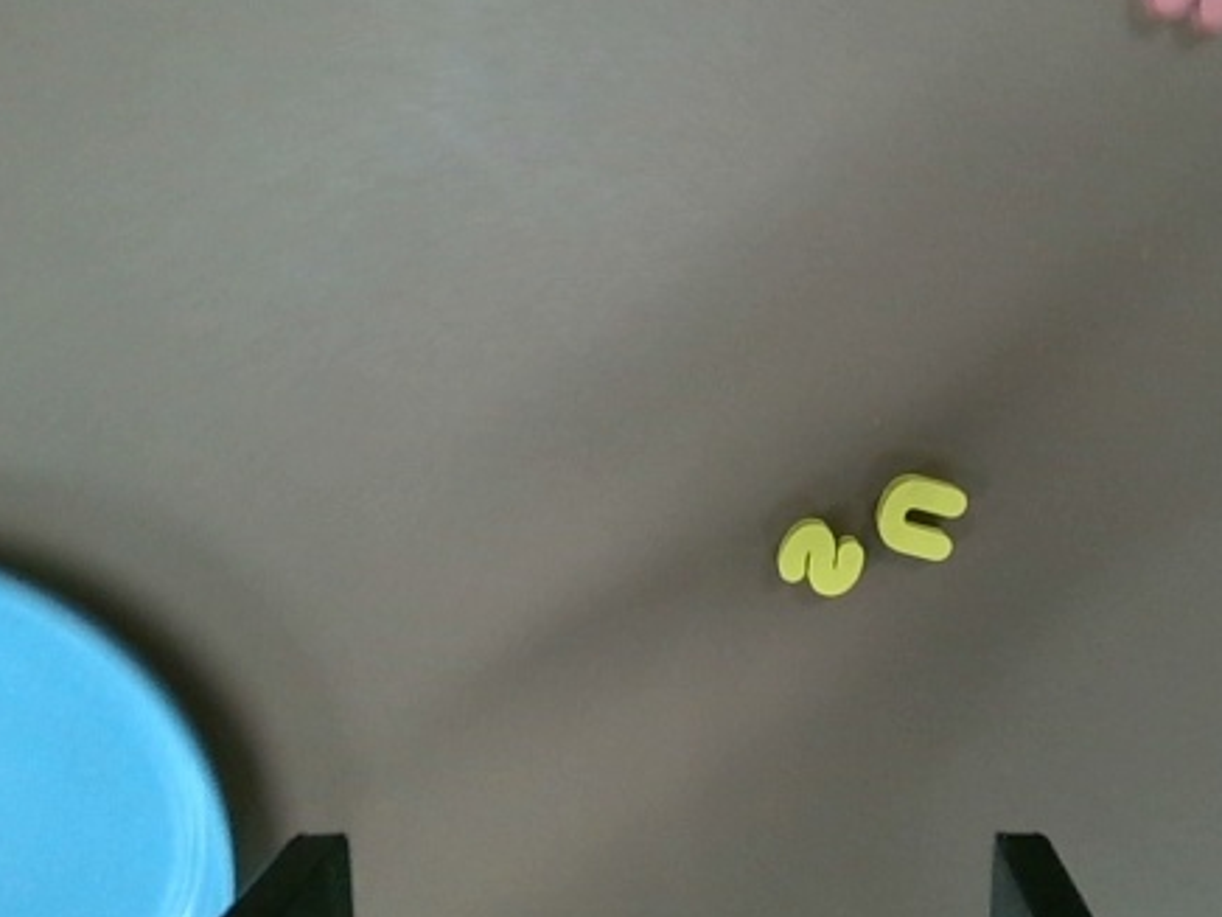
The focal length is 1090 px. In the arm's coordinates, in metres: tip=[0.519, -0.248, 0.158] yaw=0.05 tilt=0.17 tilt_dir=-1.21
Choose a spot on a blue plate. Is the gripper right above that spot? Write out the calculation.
Blue plate: at (7, 803)
Spot straight below the gripper: (677, 514)
Error right in the image: about -0.206 m
Error up in the image: about -0.081 m
Image right, in the arm's axes = (cos(yaw), sin(yaw)) = (cos(0.05), sin(0.05)) = (0.999, 0.050)
Image up, in the arm's axes = (-sin(yaw), cos(yaw)) = (-0.050, 0.999)
Move = error right * image right + error up * image up = -0.206 * (0.999, 0.050) + (-0.081) * (-0.050, 0.999) = (-0.202, -0.091) m
Goal = tip + move = (0.519, -0.248) + (-0.202, -0.091) = (0.317, -0.339) m
Length of the move = sqrt((-0.202)^2 + (-0.091)^2) = 0.222 m
Lined up (within 0.02 m)? 0.222 >= 0.02, so no
